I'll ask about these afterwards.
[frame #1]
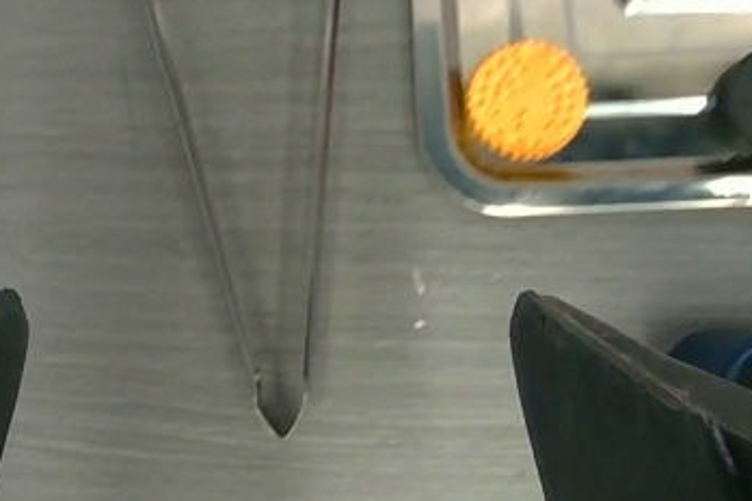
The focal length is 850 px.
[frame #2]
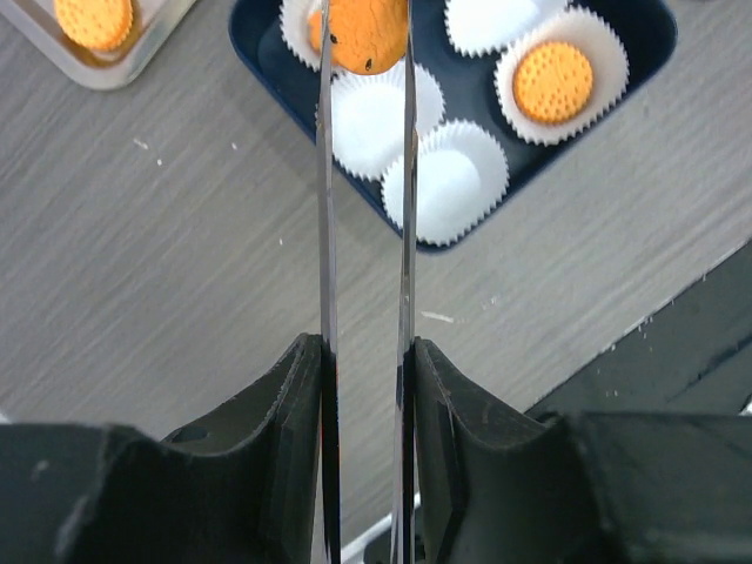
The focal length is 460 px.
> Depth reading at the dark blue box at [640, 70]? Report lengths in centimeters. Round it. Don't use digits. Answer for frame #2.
twenty-six centimetres
